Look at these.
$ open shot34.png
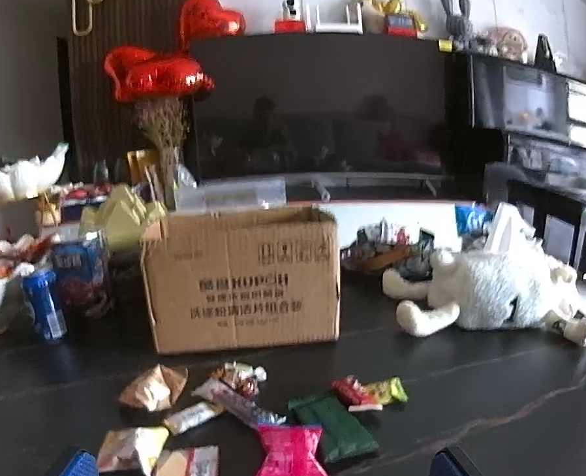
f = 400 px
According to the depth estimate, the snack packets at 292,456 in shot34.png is 10.9 inches from the camera.
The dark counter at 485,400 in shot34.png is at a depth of 14.5 inches.
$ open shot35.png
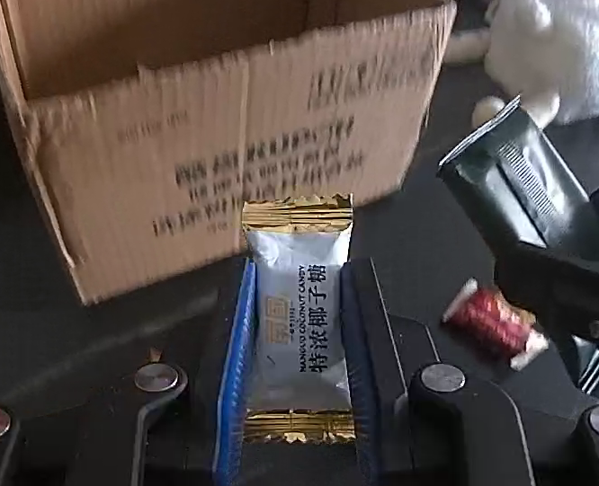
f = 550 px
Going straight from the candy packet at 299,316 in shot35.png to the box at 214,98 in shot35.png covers 5.6 inches.
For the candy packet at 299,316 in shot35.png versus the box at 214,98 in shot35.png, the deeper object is the box.
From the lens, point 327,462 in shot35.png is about 11.2 inches away.
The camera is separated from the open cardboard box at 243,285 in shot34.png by 18.2 inches.
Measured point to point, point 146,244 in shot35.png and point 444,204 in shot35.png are 8.5 inches apart.
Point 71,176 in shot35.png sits 8.9 inches from the camera.
